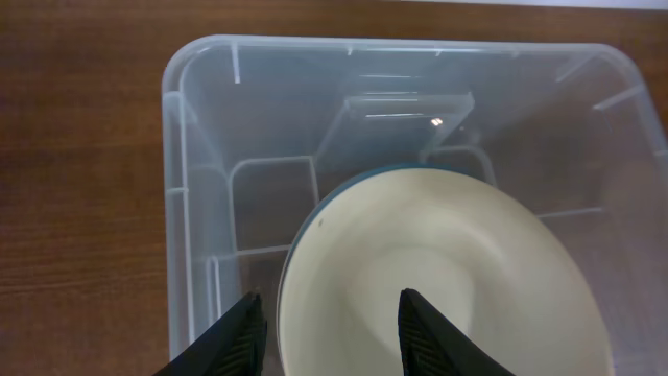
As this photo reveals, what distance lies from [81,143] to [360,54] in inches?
9.12

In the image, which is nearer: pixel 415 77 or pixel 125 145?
pixel 415 77

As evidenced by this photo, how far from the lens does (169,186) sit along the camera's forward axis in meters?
0.14

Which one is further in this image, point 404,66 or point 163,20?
point 163,20

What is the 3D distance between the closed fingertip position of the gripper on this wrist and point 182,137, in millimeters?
99

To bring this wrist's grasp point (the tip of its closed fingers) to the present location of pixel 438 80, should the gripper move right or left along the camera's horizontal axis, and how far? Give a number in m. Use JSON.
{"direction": "right", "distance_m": 0.064}

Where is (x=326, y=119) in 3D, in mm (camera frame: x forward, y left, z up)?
(230, 6, 47)

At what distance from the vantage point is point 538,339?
0.23m

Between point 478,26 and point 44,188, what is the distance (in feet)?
1.45

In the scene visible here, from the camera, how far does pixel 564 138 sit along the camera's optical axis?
24.9 centimetres

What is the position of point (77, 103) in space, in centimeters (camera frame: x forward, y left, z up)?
(27.0, 20.7, 6.8)

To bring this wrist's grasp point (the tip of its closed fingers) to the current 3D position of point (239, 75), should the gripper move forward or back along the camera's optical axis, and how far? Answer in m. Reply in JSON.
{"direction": "forward", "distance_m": 0.080}

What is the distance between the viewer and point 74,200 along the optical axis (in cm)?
25.1

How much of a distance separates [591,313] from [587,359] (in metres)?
0.03

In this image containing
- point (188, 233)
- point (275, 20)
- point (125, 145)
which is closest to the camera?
point (188, 233)

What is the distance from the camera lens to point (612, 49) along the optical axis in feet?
0.69

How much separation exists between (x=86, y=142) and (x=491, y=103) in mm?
310

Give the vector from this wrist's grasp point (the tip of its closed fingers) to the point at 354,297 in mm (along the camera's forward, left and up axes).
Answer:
(149, -15, -44)

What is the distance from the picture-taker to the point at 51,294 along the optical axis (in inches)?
9.16

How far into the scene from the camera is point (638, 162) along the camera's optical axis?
0.20 m

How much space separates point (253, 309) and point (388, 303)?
188 mm

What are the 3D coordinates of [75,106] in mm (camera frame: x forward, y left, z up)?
(269, 209, 67)

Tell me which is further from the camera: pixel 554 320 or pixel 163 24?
pixel 163 24

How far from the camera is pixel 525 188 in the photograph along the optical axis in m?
0.30

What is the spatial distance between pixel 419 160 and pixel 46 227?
0.30 meters

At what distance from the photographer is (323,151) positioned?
281mm

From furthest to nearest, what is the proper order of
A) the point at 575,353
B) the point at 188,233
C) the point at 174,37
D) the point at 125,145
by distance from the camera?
the point at 174,37
the point at 125,145
the point at 575,353
the point at 188,233
